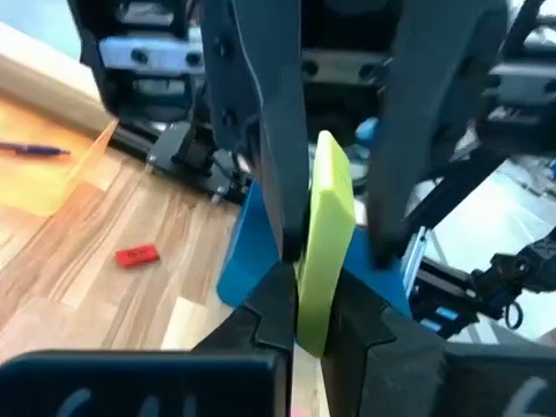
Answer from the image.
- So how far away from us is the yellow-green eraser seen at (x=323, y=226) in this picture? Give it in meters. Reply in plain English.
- In this image, the depth of the yellow-green eraser seen at (x=323, y=226) is roughly 0.082 meters.
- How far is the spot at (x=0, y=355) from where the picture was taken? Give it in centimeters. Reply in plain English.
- From the viewpoint of this photo, the spot at (x=0, y=355) is 29.9 centimeters away.
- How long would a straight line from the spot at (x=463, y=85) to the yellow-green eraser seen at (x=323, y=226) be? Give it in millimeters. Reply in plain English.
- The distance separating the spot at (x=463, y=85) and the yellow-green eraser seen at (x=323, y=226) is roughly 76 millimeters.
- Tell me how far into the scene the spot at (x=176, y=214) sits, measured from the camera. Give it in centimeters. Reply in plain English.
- The range from the camera to the spot at (x=176, y=214) is 51.4 centimeters.
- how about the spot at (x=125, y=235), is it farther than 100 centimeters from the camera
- Nope
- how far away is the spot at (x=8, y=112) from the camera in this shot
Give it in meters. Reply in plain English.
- From the viewpoint of this photo, the spot at (x=8, y=112) is 0.494 meters away.
